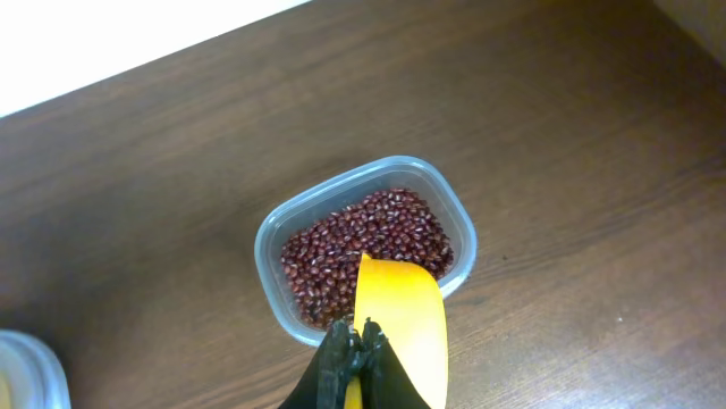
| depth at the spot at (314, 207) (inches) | 12.0 |
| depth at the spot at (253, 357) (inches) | 12.6 |
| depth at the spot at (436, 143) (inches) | 15.4 |
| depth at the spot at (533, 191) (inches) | 14.3 |
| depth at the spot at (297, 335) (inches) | 10.1 |
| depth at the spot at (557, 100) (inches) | 15.9 |
